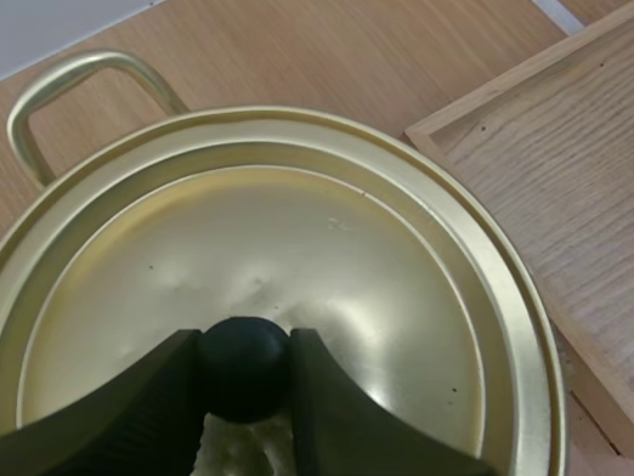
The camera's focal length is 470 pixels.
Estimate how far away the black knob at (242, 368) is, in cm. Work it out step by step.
True size ≈ 2.5 cm
Edge pixels: (242, 317), (242, 421)
Size in pixels = 421 - 317 = 104 px
Depth = focal length · true size / size in pixels = 470 · 2.5 / 104 = 11.3 cm
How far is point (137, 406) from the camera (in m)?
0.081
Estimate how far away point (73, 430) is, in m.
0.070
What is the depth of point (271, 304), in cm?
13.8
